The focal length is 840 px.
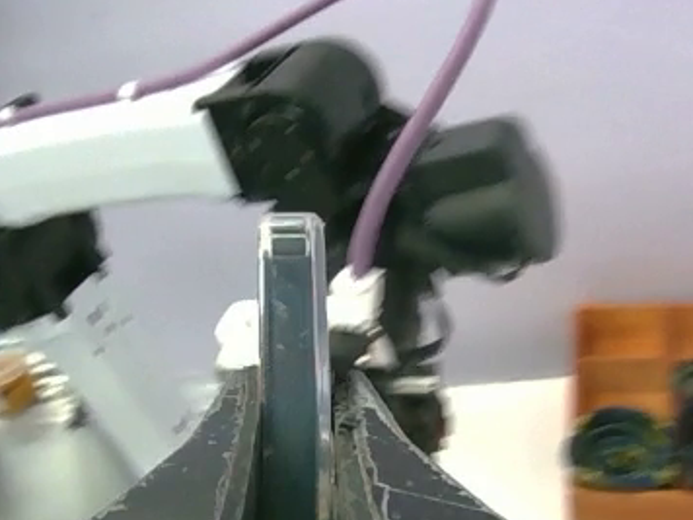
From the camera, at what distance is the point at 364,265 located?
399 mm

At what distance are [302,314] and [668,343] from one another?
805mm

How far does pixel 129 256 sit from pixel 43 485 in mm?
265

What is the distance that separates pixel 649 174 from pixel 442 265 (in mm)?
483

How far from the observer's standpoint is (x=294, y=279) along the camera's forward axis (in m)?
0.131

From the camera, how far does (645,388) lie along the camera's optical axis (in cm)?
81.8

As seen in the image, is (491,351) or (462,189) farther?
(491,351)

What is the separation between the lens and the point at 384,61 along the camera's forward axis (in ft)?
2.553

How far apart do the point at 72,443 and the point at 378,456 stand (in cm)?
91.3

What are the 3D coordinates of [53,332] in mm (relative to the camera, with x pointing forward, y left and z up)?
(543, 192, -47)

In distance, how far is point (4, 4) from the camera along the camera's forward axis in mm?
775

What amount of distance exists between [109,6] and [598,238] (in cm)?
52.3

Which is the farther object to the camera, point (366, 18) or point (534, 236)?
point (366, 18)

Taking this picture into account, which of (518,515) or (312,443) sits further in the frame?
(518,515)

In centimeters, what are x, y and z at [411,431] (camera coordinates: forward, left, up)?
(39.1, -3.0, -8.0)

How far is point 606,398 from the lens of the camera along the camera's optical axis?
0.823m

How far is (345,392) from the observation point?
0.128 metres

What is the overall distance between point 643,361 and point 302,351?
75.4cm

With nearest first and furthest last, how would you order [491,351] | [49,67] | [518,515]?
[518,515] < [49,67] < [491,351]

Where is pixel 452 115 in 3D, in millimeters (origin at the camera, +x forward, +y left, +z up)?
(802, -99, 135)

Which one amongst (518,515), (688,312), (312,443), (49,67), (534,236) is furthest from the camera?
(688,312)

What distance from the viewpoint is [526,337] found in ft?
3.048

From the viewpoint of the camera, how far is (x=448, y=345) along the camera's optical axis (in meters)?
0.948
